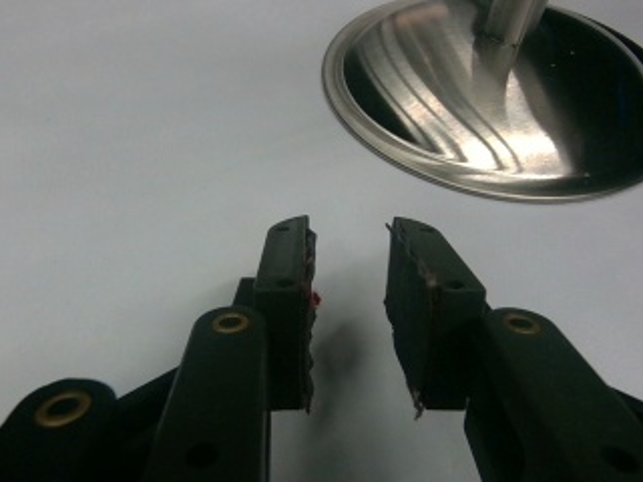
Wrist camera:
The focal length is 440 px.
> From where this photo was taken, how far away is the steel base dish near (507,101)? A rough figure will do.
About 0.17m
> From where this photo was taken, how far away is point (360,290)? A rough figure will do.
About 0.13m
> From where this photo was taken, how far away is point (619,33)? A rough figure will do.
About 0.20m
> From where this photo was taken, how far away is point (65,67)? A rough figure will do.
About 0.20m
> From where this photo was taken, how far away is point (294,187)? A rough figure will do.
About 0.15m
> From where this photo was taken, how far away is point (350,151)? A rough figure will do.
About 0.16m
